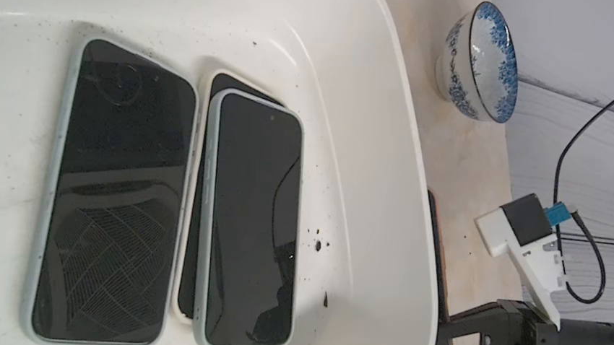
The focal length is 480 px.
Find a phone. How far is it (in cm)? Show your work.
Pixel: (113, 207)
Opposite edges: (88, 343), (140, 53)
Span in pixels = sqrt((140 - 88)^2 + (343 - 53)^2) = 295 px
True span ≈ 14.7 cm
Distance from the camera = focal length * true span / span in pixels = 480 * 14.7 / 295 = 23.9 cm
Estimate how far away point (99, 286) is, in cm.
24.6
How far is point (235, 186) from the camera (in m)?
0.299
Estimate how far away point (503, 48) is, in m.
0.554
